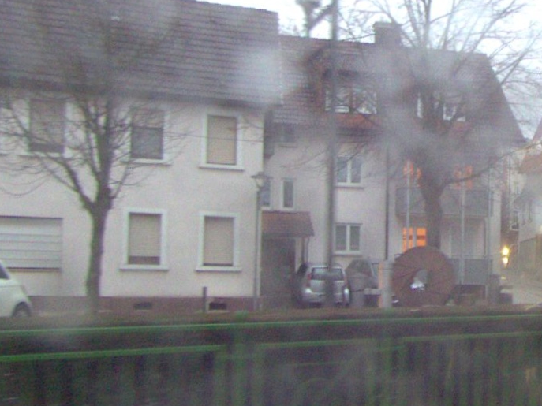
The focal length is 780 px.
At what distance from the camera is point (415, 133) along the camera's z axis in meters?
16.8

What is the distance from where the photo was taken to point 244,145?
79.4 feet

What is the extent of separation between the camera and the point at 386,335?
5102mm

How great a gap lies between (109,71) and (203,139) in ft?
27.9

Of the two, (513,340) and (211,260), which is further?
(211,260)

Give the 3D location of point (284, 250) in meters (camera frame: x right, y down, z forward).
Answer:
(0.62, 1.85, 31.75)

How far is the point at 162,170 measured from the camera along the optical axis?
77.2ft

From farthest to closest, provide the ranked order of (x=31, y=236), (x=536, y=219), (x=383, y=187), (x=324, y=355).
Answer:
(x=536, y=219)
(x=383, y=187)
(x=31, y=236)
(x=324, y=355)

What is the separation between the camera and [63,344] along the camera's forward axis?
435cm

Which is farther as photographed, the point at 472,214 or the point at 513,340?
the point at 472,214

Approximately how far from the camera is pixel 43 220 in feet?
74.9

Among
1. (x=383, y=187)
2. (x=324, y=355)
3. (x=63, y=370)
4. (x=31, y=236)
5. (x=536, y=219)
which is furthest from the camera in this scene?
(x=536, y=219)

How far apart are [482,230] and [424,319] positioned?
2828 centimetres

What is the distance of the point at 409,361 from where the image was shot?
16.9ft

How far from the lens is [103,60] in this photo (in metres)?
15.5

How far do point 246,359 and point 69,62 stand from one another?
488 inches

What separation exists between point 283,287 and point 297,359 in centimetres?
2579

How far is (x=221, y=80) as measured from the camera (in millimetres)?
24185

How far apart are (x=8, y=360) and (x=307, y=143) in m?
28.0

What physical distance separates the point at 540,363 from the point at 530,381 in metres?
0.16

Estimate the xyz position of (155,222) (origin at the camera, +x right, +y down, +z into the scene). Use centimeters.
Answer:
(-324, 58, 2356)

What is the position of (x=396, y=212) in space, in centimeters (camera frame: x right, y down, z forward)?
(525, 36, 3209)
